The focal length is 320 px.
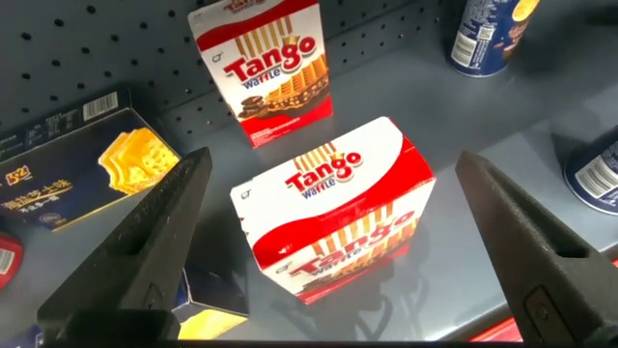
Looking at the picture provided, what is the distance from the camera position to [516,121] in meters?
0.32

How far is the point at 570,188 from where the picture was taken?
28.3 centimetres

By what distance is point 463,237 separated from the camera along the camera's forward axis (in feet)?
0.91

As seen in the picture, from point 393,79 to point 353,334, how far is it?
27.4 cm

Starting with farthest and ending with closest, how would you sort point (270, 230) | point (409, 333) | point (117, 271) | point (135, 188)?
point (135, 188)
point (409, 333)
point (270, 230)
point (117, 271)

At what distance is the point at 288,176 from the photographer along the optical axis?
0.17m

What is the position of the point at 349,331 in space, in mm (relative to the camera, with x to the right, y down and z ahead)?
(32, 124, 255)

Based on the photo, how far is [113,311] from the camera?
0.06 meters

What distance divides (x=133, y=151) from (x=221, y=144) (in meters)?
0.09

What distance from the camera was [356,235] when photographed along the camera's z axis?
168mm

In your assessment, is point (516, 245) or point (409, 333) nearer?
point (516, 245)

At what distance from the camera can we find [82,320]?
0.06 meters

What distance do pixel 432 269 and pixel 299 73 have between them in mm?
207

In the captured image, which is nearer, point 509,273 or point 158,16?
point 509,273

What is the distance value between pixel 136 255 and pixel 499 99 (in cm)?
37.3

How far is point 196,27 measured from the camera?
245 millimetres

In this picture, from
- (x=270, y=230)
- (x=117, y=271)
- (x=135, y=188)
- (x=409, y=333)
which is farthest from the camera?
(x=135, y=188)

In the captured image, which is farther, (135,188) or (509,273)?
(135,188)

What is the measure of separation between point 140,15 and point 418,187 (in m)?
0.25

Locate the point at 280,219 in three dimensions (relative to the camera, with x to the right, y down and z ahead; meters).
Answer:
(-0.014, 0.021, 0.155)

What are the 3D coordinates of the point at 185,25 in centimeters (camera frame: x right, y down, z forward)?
(-10.5, -12.9, 27.2)

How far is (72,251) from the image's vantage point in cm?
33.0

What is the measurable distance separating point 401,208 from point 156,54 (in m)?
0.25
